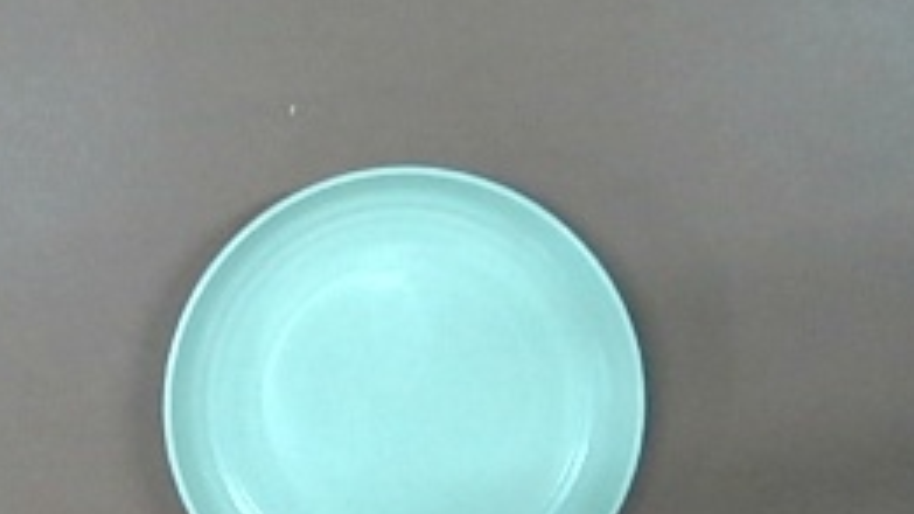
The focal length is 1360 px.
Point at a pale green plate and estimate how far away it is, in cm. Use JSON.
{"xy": [404, 368], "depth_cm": 53.8}
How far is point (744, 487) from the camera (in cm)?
54.0
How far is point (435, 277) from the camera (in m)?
0.53
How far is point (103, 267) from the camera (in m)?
0.54
